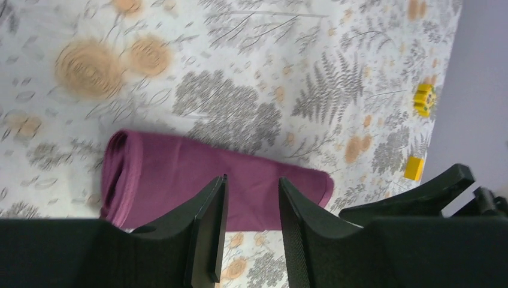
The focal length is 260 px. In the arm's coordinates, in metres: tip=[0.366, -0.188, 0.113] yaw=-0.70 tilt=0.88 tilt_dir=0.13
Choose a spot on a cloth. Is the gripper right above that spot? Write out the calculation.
Cloth: at (161, 167)
Going straight down, the gripper lands at: (184, 147)
Error right in the image: about -0.023 m
Error up in the image: about -0.012 m
Image right, in the arm's axes = (cos(yaw), sin(yaw)) = (cos(-0.70), sin(-0.70)) = (0.765, -0.644)
Image up, in the arm's axes = (-sin(yaw), cos(yaw)) = (0.644, 0.765)
Move = error right * image right + error up * image up = -0.023 * (0.765, -0.644) + (-0.012) * (0.644, 0.765) = (-0.025, 0.006) m
Target = tip + move = (0.366, -0.188) + (-0.025, 0.006) = (0.341, -0.182) m
Distance to move = sqrt((-0.025)^2 + 0.006^2) = 0.026 m
Lined up (within 0.02 m)? 0.026 >= 0.02, so no
